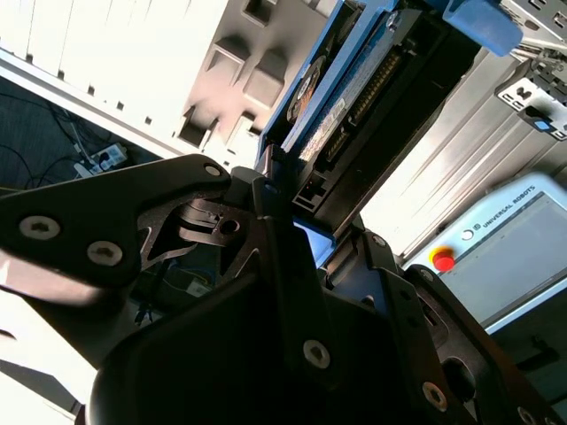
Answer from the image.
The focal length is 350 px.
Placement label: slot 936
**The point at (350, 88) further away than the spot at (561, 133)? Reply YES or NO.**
NO

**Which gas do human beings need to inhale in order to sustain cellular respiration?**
Human beings need to inhale oxygen.

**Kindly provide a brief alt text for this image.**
A black robot gripper works at a blue and black component.

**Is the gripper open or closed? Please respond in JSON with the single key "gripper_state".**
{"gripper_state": "closed"}

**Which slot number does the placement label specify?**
Slot 936

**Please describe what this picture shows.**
A black robotic gripper is positioned at a blue and black component with a row of metallic contacts, above a pale work surface with grey fixtures and a Universal Robots control tablet nearby.

